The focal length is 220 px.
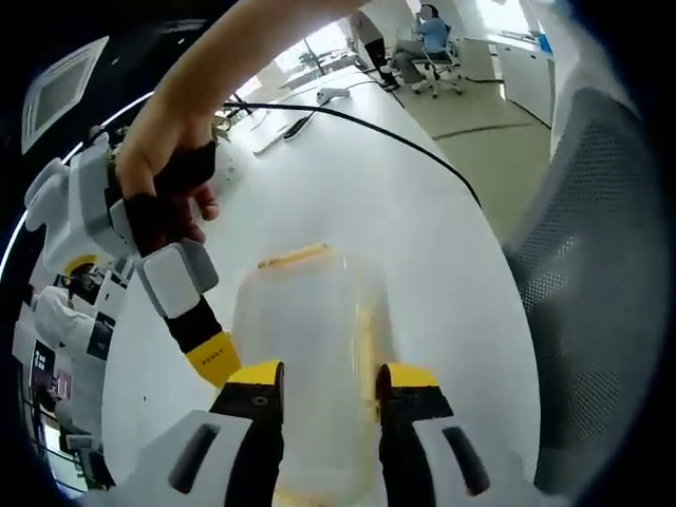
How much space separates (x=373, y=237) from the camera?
0.790 feet

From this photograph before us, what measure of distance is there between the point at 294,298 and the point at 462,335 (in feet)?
0.556

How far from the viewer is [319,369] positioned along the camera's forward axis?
6.88 inches

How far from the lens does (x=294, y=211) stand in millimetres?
331

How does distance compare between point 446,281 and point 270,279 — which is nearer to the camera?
point 446,281

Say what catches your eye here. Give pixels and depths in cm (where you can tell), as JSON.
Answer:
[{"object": "mesh chair", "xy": [602, 285]}, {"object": "container", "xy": [313, 359], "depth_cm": 18.2}, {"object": "black cable", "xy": [402, 141]}]

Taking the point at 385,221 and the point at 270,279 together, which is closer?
the point at 385,221

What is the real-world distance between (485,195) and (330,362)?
4.407ft

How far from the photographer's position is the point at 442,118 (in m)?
1.615

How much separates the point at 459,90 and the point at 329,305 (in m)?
2.885

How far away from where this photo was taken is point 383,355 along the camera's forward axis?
6.52 inches

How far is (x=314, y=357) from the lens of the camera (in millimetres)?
183

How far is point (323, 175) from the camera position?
13.87 inches

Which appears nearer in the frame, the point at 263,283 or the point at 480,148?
the point at 263,283

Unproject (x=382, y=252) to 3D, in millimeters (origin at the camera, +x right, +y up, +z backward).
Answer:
(50, 9, -225)

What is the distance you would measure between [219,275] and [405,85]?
335.8 cm

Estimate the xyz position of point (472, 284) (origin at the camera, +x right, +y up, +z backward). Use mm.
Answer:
(120, -20, -167)

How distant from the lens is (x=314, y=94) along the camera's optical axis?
0.836m
